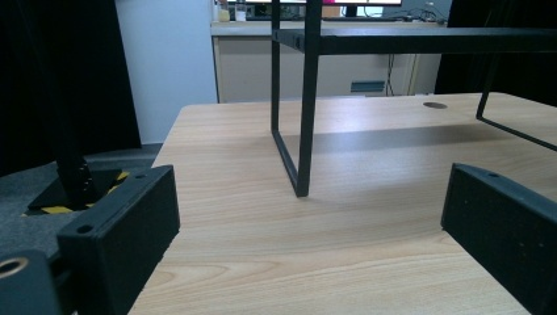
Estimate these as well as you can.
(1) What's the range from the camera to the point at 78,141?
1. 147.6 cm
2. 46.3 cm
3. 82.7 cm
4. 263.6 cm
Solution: 1.
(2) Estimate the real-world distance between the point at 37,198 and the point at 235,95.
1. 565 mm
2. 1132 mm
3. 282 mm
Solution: 2.
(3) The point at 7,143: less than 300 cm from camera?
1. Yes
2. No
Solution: 1.
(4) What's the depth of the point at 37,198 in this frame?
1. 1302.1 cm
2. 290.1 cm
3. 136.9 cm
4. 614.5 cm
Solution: 3.
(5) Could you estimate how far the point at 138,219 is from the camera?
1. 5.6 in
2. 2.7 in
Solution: 2.
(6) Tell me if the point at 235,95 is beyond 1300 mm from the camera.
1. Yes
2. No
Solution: 1.
